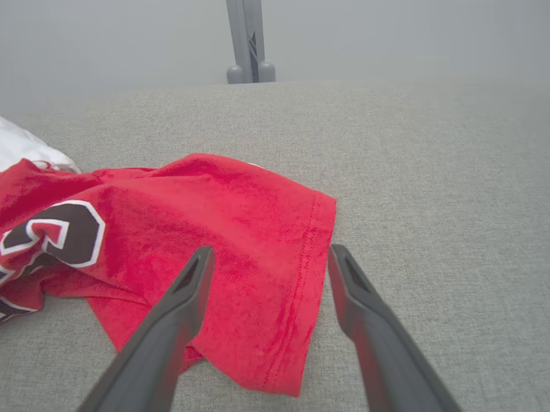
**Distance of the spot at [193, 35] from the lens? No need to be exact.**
approximately 24 in

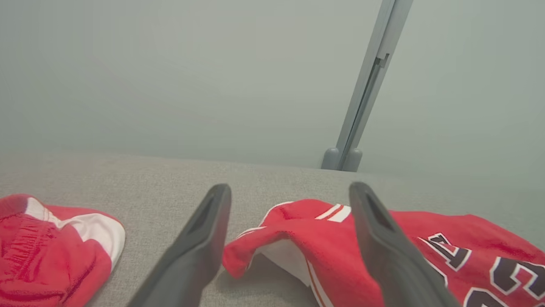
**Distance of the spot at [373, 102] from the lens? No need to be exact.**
approximately 30 in

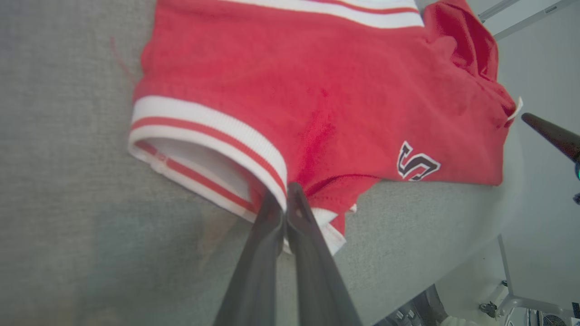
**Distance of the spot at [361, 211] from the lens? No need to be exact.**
approximately 6 in

